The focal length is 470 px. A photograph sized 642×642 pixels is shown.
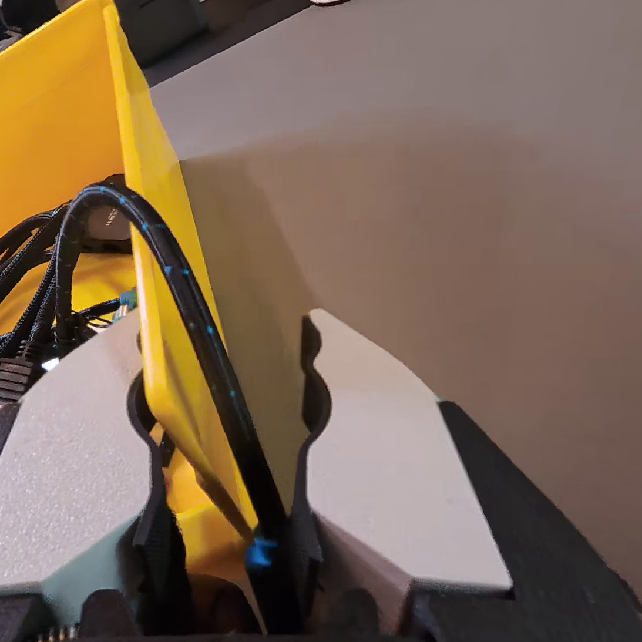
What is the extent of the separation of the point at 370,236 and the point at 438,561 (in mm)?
185

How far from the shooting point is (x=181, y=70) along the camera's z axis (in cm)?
40.9

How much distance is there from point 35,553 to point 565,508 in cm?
14.7

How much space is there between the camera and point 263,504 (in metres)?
0.096

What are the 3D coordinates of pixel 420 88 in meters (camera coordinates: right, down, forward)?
(0.050, -0.129, 0.293)

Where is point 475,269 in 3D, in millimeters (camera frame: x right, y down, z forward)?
(59, -19, 211)

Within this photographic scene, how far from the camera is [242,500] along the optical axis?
115mm

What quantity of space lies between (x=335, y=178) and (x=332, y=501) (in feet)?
0.731

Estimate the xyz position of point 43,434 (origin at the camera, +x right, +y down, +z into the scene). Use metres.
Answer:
(-0.050, 0.021, 0.075)

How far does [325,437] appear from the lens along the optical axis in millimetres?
84

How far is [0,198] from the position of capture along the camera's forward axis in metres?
0.296

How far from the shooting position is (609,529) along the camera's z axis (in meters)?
0.148

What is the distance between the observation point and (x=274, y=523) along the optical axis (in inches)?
3.78

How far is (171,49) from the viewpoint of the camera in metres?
0.435

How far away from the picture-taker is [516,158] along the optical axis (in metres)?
0.242
